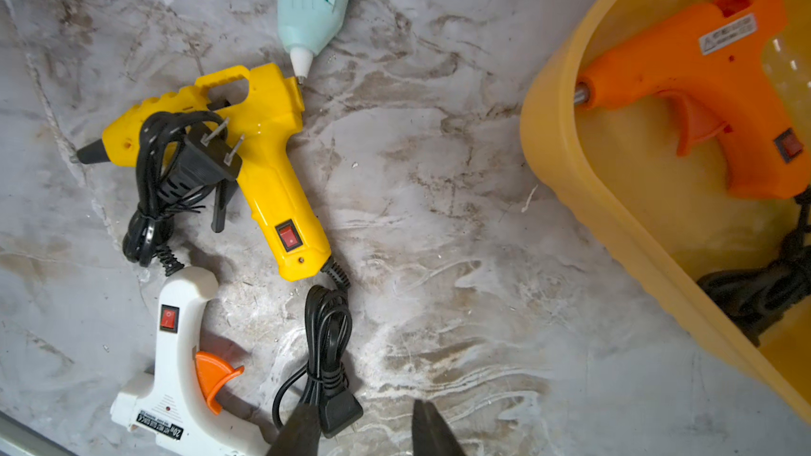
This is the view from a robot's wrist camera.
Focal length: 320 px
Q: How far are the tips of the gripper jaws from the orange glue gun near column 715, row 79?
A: Distance from the claw tips to the orange glue gun near column 715, row 79 is estimated at 0.234m.
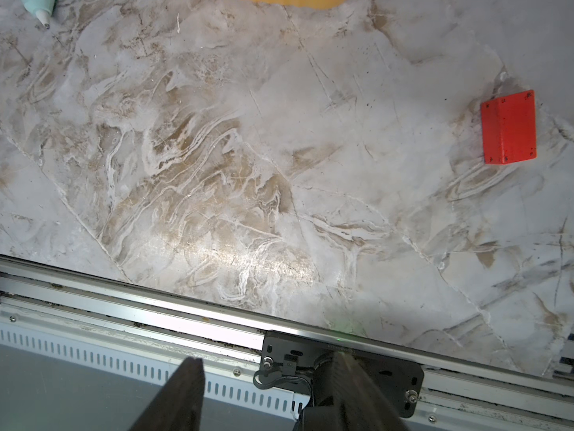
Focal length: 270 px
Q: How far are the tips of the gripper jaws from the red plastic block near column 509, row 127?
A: Distance from the claw tips to the red plastic block near column 509, row 127 is estimated at 0.297m.
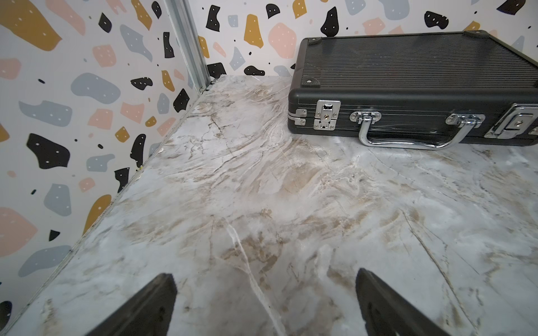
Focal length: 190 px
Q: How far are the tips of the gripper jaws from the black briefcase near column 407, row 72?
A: Distance from the claw tips to the black briefcase near column 407, row 72 is estimated at 0.288m.
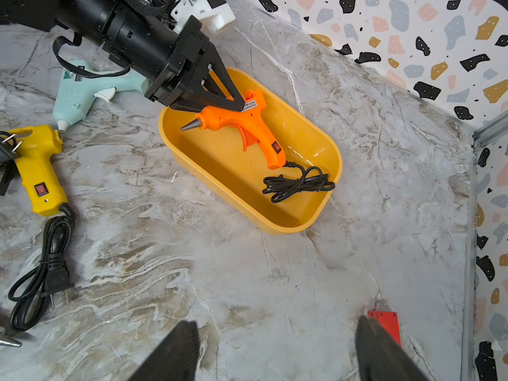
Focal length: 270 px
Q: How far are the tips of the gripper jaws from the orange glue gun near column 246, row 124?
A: Distance from the claw tips to the orange glue gun near column 246, row 124 is estimated at 0.292m.
